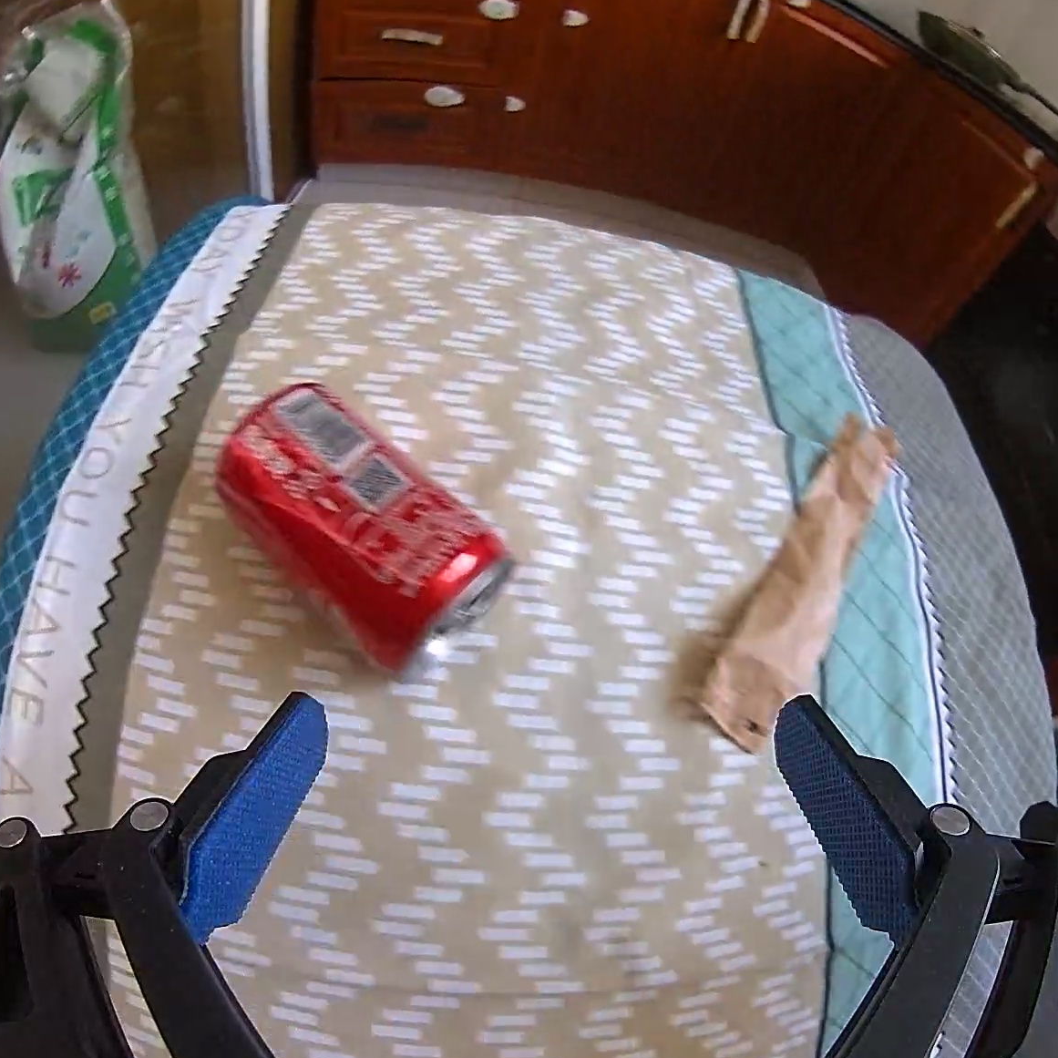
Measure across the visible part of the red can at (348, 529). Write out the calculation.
True size: about 4.6 cm
Edge pixels: (296, 583), (414, 463)
Size in the image = sqrt((414 - 296)^2 + (583 - 463)^2) = 168 px
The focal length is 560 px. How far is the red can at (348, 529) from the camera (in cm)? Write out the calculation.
Distance = focal length * true size / size in the image = 560 * 4.6 / 168 = 15.3 cm
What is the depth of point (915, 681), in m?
0.213
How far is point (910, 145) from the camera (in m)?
0.728
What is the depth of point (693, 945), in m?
0.154
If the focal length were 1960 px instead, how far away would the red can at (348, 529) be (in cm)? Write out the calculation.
Distance = focal length * true size / size in the image = 1960 * 4.6 / 168 = 53.7 cm
